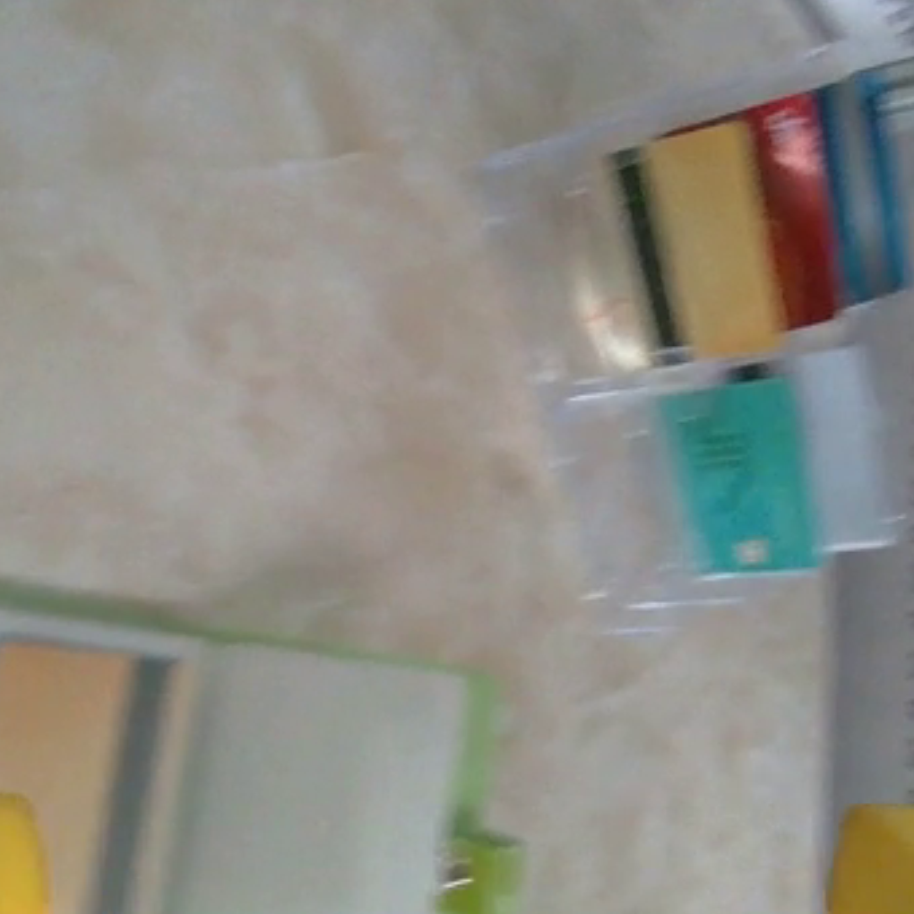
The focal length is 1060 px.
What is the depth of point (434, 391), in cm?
35.1
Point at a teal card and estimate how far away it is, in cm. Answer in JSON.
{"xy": [735, 444], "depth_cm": 42.1}
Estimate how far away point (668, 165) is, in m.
0.378
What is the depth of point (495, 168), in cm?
38.2
